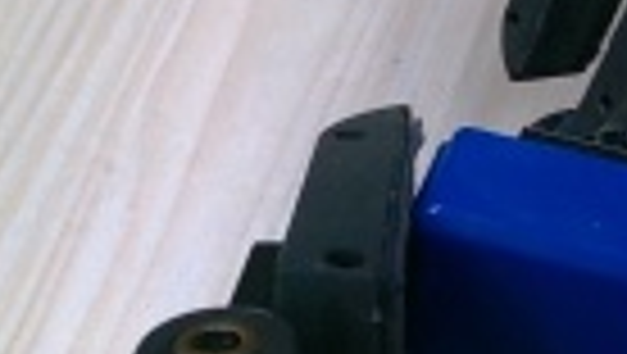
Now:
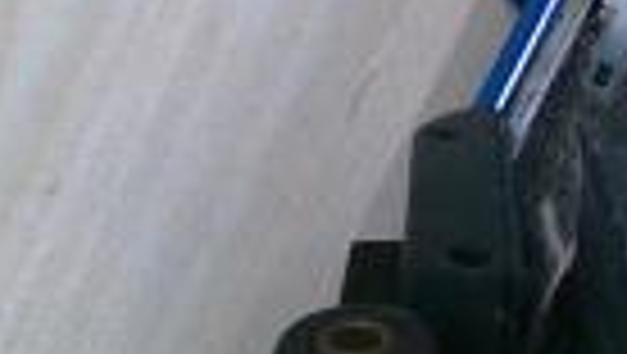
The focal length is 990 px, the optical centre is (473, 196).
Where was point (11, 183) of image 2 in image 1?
out of view
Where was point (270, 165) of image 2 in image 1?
out of view
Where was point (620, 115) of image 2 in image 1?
on the gripper
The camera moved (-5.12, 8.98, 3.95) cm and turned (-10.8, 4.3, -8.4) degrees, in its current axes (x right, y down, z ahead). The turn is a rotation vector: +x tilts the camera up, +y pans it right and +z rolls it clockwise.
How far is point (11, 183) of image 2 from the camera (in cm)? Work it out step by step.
In image 1: out of view, so can't triangulate
Depth ~ 14.8 cm
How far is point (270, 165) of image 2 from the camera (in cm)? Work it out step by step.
In image 1: out of view, so can't triangulate
Depth ~ 14.9 cm
